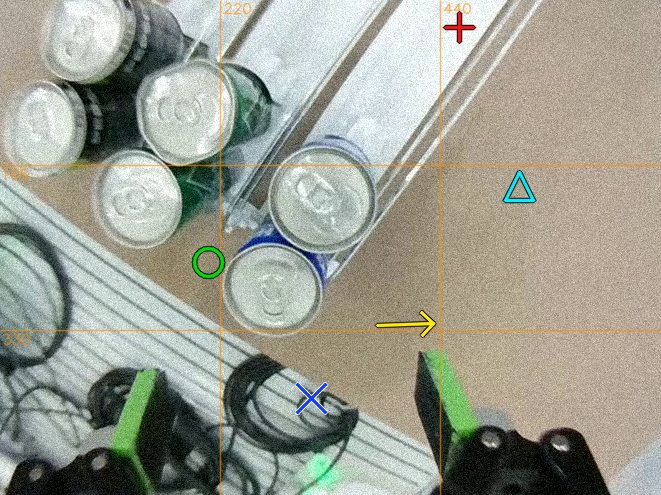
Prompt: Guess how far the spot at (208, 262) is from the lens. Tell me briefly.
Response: Estimated at 37.0 cm.

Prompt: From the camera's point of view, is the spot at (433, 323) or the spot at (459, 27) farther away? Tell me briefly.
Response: the spot at (433, 323)

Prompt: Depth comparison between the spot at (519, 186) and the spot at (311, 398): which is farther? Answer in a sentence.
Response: I'd go with the spot at (311, 398).

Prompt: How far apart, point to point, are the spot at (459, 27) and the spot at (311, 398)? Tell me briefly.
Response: 47.5 cm

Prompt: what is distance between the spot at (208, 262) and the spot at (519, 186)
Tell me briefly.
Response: Around 27.0 cm.

